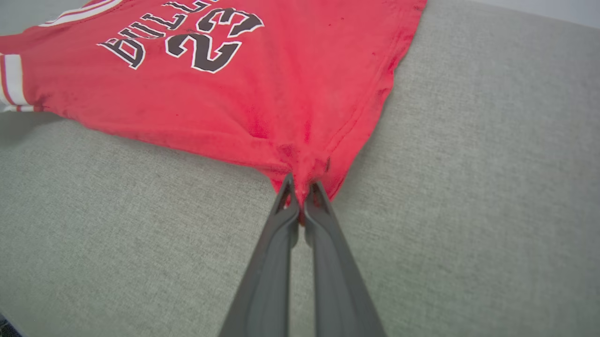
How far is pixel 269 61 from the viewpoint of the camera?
0.653 ft

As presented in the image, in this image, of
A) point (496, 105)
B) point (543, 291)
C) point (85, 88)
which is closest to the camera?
point (543, 291)

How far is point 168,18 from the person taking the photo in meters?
0.258

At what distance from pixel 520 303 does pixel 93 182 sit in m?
0.300

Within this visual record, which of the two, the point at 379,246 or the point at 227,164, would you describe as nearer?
the point at 379,246

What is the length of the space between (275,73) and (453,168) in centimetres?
15.3

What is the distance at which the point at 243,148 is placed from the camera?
0.511 ft

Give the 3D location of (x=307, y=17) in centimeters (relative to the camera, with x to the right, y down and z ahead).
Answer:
(1.0, -15.3, 23.1)

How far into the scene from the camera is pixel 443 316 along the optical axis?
12.1cm

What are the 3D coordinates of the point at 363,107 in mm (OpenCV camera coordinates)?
(49, -45, 171)

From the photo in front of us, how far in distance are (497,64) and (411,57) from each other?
0.251 ft

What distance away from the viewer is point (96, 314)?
5.67 inches

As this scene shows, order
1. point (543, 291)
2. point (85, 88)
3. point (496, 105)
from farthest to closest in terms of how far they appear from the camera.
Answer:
point (85, 88) > point (496, 105) > point (543, 291)

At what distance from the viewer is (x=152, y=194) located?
167 mm

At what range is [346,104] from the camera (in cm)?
17.1

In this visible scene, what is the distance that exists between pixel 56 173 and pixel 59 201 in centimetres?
2.7

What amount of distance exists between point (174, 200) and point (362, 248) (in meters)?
0.132

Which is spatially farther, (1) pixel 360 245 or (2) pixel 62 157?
(2) pixel 62 157

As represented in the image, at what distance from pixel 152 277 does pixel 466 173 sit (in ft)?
0.720

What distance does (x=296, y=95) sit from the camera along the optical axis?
0.179m

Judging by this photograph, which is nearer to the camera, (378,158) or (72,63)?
(378,158)

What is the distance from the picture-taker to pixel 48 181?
18.4cm

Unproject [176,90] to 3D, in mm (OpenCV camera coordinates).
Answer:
(-105, -67, 196)
